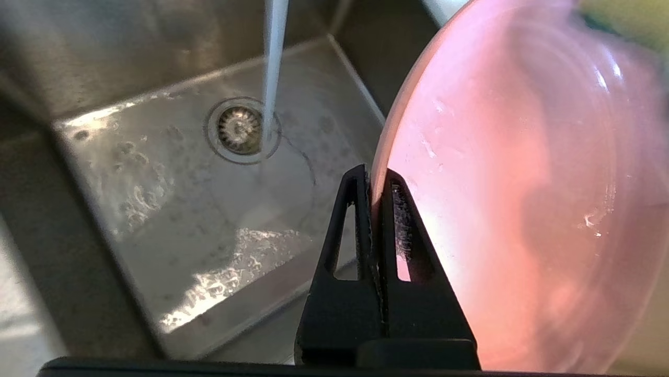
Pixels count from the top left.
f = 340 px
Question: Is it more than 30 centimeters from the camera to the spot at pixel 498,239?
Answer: No

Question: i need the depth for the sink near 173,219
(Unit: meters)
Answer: Approximately 0.451 meters.

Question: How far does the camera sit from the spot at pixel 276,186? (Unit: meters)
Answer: The camera is 0.512 meters from the spot at pixel 276,186.

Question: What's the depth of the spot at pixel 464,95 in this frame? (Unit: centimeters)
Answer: Its depth is about 15.5 centimeters.

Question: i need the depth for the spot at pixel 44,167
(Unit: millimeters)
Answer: I'd estimate 374 millimeters.

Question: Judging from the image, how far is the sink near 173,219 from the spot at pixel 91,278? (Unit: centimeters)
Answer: About 13.2 centimeters.

